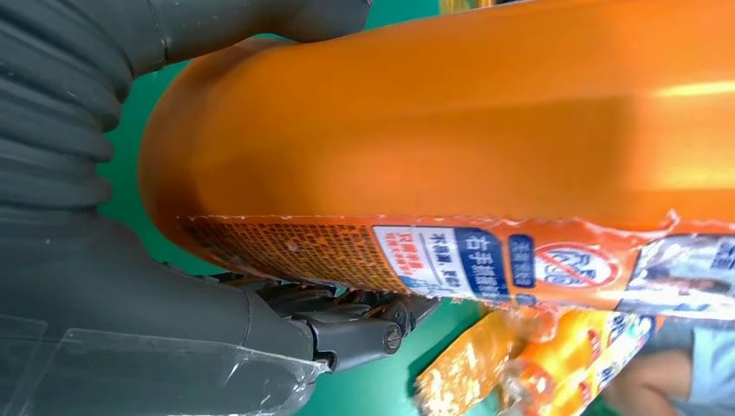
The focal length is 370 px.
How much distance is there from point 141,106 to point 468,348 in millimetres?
357

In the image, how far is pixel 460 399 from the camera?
411 millimetres

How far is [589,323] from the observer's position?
16.22 inches

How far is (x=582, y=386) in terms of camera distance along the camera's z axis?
1.483ft

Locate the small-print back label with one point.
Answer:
[416,256]

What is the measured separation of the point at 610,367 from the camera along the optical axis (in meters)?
0.466

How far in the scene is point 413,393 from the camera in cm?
37.0

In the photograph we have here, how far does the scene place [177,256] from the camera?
0.680 feet

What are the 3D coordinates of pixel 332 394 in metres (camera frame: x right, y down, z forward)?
(-0.028, 0.151, 0.309)

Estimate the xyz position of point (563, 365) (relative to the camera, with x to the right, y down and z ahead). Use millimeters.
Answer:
(216, 167, 404)

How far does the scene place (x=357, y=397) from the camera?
32.7cm

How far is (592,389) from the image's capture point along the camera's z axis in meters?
0.457
